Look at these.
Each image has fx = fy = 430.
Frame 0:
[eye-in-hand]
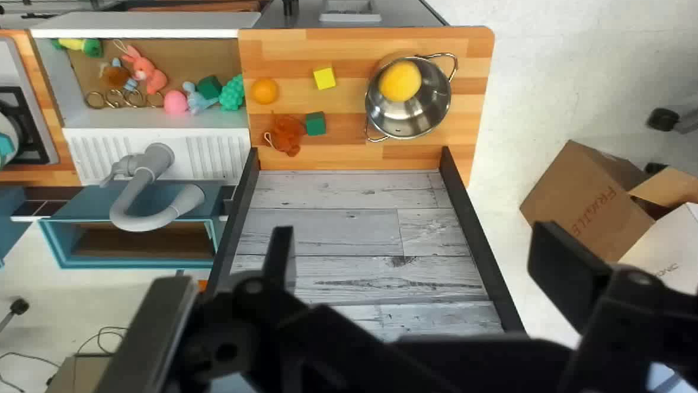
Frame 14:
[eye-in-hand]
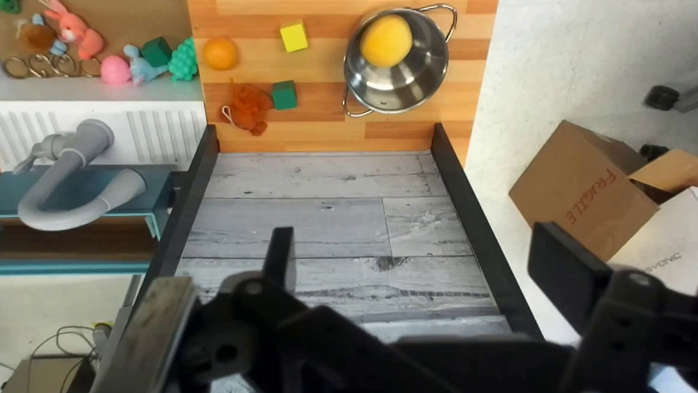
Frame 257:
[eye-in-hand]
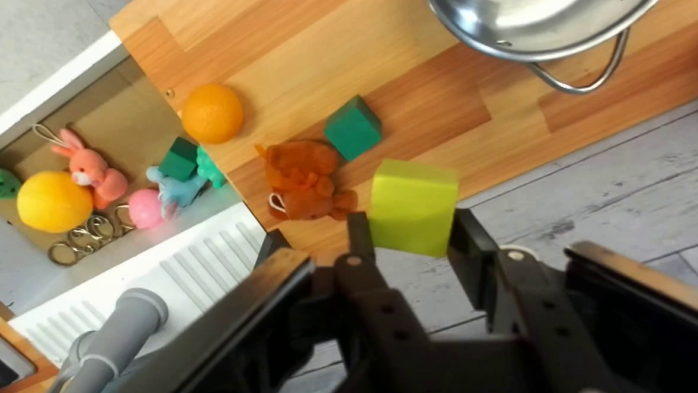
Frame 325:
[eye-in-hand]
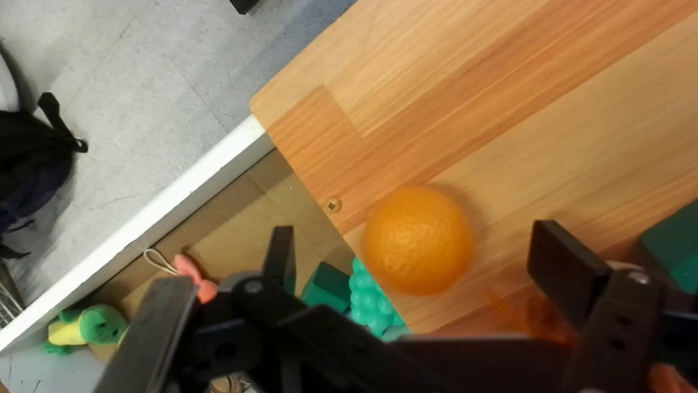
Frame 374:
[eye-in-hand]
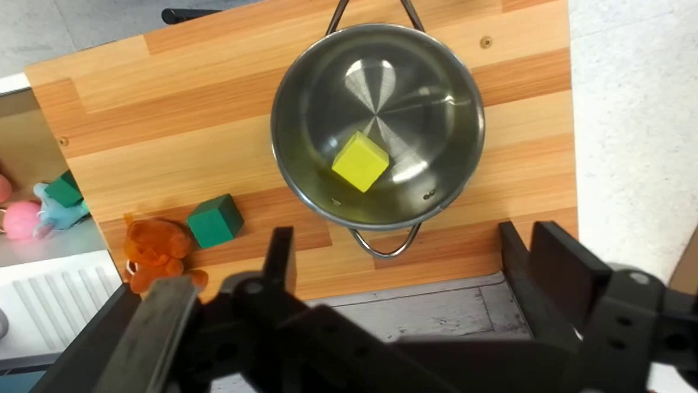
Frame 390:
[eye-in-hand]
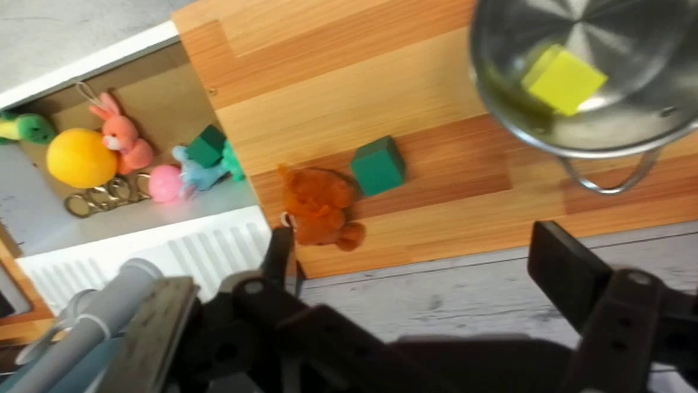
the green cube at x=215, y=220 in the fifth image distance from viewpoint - 32.8 centimeters
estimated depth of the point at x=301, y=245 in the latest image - 37.4 centimeters
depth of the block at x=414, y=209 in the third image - 15.3 centimeters
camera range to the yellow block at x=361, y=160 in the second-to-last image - 29.6 centimeters
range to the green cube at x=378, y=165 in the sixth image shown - 29.6 centimeters
